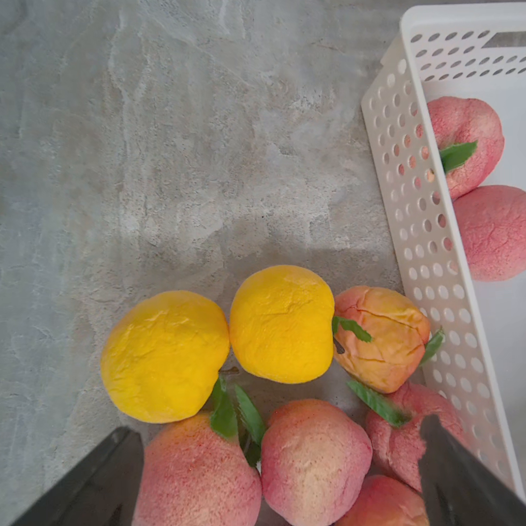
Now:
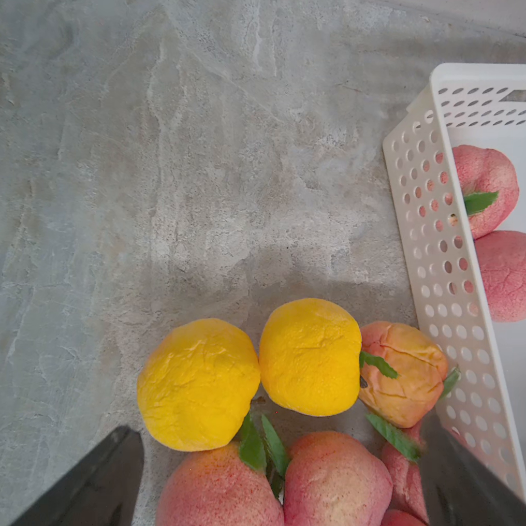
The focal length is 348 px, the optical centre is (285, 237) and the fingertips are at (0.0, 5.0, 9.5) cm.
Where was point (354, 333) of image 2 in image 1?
[325, 297]
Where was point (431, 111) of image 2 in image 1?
[403, 60]
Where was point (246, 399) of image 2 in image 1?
[212, 368]
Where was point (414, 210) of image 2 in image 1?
[394, 170]
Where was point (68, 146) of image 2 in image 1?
[29, 124]
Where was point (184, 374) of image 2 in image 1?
[144, 345]
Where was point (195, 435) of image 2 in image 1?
[160, 405]
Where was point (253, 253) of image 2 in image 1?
[227, 224]
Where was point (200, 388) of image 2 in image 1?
[160, 358]
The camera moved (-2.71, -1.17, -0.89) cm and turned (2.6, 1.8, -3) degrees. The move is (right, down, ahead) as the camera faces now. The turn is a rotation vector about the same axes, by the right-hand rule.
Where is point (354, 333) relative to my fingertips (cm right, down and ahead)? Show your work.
In image 1: (325, 297)
Lens distortion: small
With the camera's turn undone = (325, 297) rotated by (-2.6, -1.8, 3) degrees = (311, 315)
Parallax in x = 311 - 354 = -43 px
Pixels from centre = 311 - 285 = 26 px
Depth = (focal length * move right - pixels from centre * move ahead) / parallax = (348 * (-2.71) - 26 * (-0.89)) / (-43) = (-943.08 - (-23.14)) / (-43) = -919.94 / (-43) = 21.4 cm
Right of the camera ≈ 4.3 cm
Down from the camera ≈ 5.5 cm
Offset = (right, down, depth) - fingertips = (4.3, 5.5, 21.4) - (0.0, 5.0, 9.5) = (4.3, 0.5, 11.9) cm
Between the fingers? no
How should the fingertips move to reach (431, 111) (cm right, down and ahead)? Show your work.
In image 1: (403, 60)
Lens distortion: small
With the camera's turn undone = (403, 60) rotated by (-2.6, -1.8, 3) degrees = (397, 87)
Parallax in x = 397 - 431 = -34 px
Pixels from centre = 397 - 285 = 112 px
Depth = (focal length * move right - pixels from centre * move ahead) / parallax = (348 * (-2.71) - 112 * (-0.89)) / (-34) = (-943.08 - (-99.68)) / (-34) = -843.4 / (-34) = 24.8 cm
Right of the camera ≈ 10.5 cm
Down from the camera ≈ -8.5 cm
Offset = (right, down, depth) - fingertips = (10.5, -8.5, 24.8) - (0.0, 5.0, 9.5) = (10.5, -13.5, 15.3) cm
Between the fingers? no
